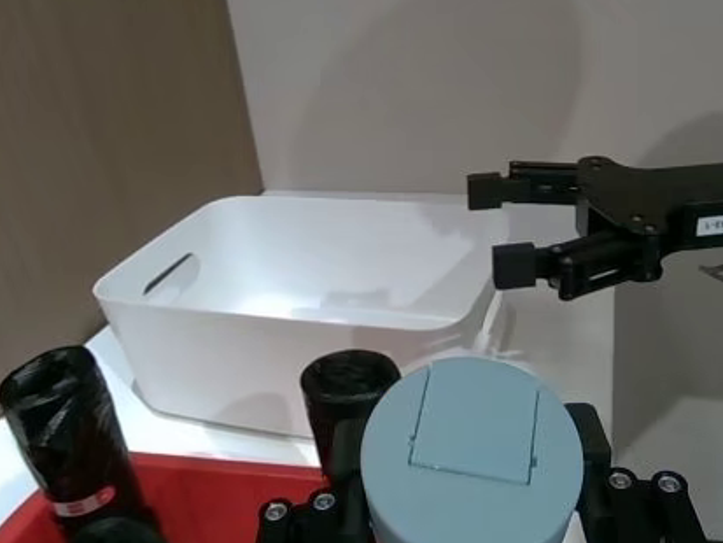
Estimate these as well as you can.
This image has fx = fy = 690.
<question>I'd like the distance from the camera to pixel (56, 216). I need it in centimetres.</question>
<answer>Roughly 65.8 cm.</answer>
<question>Check whether the distance from the camera to pixel (527, 190) is below 70 cm. Reply YES or NO.</question>
<answer>YES</answer>
<question>Quick one: depth of pixel (688, 177)? I need it in centimetres.</question>
<answer>32.0 cm.</answer>
<question>Determine whether pixel (596, 466) is positioned farther from the camera than pixel (354, 284). Reply YES or NO.</question>
<answer>NO</answer>
